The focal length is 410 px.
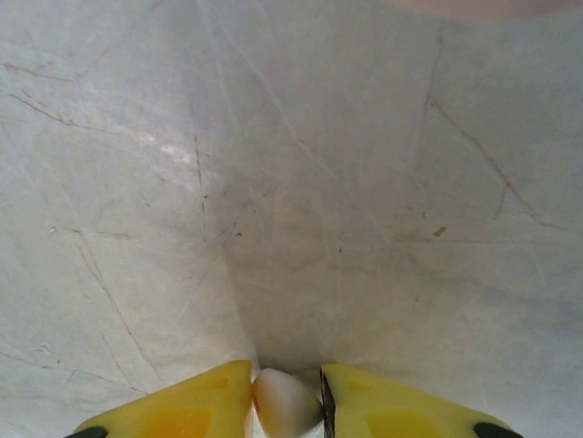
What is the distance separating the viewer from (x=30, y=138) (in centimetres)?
6.8

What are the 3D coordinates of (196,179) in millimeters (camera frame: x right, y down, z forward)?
(-16, -6, 67)

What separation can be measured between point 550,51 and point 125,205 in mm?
67

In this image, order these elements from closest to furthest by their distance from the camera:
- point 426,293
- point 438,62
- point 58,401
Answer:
1. point 438,62
2. point 426,293
3. point 58,401

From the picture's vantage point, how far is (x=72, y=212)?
7.6 cm

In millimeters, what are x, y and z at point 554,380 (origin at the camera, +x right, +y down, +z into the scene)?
(51, 32, 80)

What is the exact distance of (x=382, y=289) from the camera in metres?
0.074

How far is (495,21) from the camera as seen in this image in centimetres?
4.7

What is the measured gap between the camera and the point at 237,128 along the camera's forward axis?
0.061 m

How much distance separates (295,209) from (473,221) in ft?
0.090

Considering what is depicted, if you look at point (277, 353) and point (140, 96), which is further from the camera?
point (277, 353)

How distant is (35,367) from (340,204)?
0.105m

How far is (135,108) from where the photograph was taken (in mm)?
61

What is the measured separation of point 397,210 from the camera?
0.209 feet

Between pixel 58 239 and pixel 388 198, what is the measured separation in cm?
6.5

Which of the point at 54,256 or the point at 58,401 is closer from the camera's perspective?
the point at 54,256

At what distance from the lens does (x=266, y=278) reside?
0.077m

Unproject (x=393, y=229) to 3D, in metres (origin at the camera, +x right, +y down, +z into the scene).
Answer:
(0.016, 0.002, 0.066)

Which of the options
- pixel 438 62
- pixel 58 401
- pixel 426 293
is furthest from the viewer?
pixel 58 401

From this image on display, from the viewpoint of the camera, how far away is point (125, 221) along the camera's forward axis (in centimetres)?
7.5

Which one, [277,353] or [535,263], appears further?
[277,353]

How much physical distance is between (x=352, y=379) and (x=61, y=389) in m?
0.092
